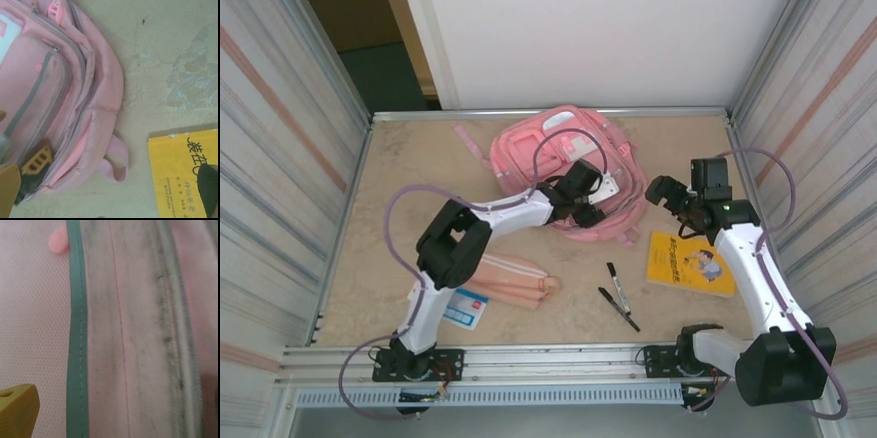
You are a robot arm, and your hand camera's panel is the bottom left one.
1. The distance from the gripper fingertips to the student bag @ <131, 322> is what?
My estimate: 33 millimetres.
